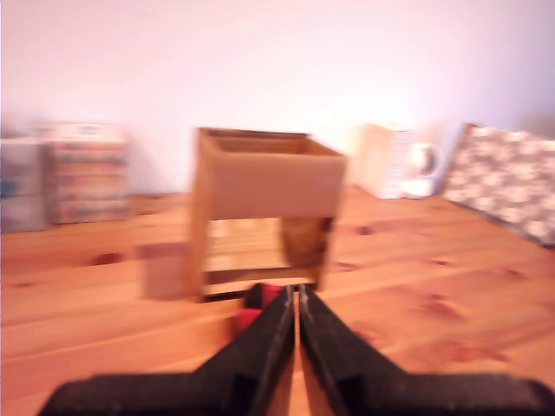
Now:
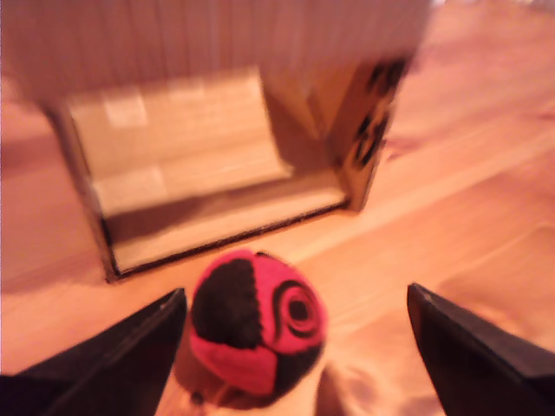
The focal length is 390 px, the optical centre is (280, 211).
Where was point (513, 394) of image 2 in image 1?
on the gripper
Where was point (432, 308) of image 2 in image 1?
on the gripper
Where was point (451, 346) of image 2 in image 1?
on the gripper
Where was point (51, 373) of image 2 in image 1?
on the gripper
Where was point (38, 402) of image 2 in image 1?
on the gripper
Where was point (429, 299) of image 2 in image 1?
on the gripper
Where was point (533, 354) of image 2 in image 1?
on the gripper
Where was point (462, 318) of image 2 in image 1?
on the gripper
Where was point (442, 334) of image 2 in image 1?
on the gripper
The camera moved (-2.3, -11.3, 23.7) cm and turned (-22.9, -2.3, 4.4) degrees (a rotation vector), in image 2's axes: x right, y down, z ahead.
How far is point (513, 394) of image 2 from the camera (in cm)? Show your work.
In image 1: it moves with the camera, so can't triangulate
Depth ~ 7.6 cm
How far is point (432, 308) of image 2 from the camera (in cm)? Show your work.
In image 1: it moves with the camera, so can't triangulate
Depth ~ 10.8 cm
